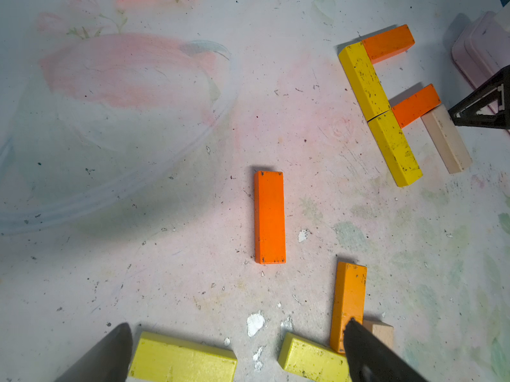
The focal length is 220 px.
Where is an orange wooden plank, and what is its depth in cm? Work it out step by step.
Pixel: (393, 42)
Edges: (384, 32), (394, 55)
Apparent span = √((394 − 384)² + (55 − 32)²) = 25 px
True span ≈ 3.1 cm
Distance = focal length × true span / apparent span = 220 × 3.1 / 25 = 27.3 cm
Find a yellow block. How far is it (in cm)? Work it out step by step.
Pixel: (354, 58)
Edges: (348, 45), (379, 114)
Apparent span = √((379 − 348)² + (114 − 45)²) = 76 px
True span ≈ 8.8 cm
Distance = focal length × true span / apparent span = 220 × 8.8 / 76 = 25.5 cm
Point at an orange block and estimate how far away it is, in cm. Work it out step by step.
Pixel: (268, 180)
Edges: (254, 217), (284, 216)
Apparent span = √((284 − 254)² + (217 − 216)²) = 30 px
True span ≈ 3.1 cm
Distance = focal length × true span / apparent span = 220 × 3.1 / 30 = 22.7 cm
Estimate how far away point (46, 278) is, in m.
0.181
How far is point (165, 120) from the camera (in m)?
0.217
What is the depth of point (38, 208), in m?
0.185
